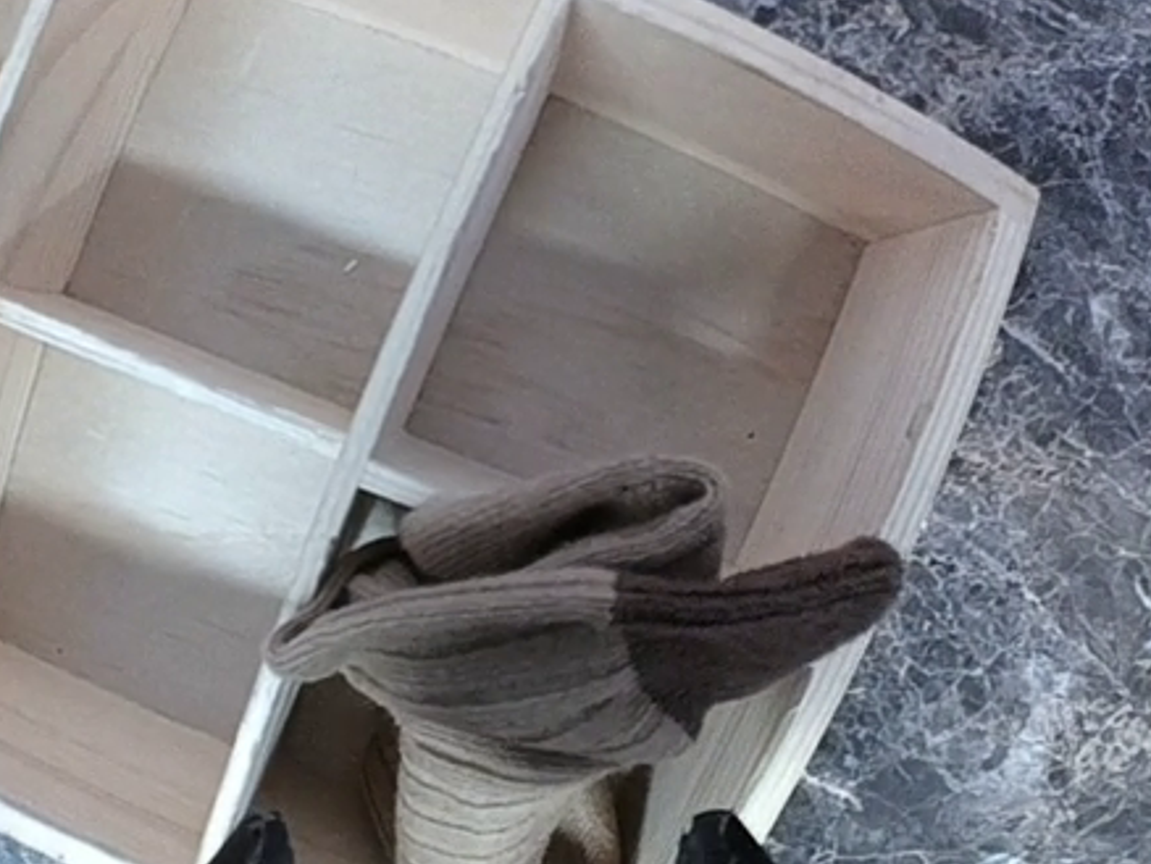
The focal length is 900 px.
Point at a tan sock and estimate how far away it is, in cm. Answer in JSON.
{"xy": [534, 649], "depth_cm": 9.8}
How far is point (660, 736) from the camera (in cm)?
10.8
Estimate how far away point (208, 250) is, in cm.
16.4
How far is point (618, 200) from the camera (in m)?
0.16
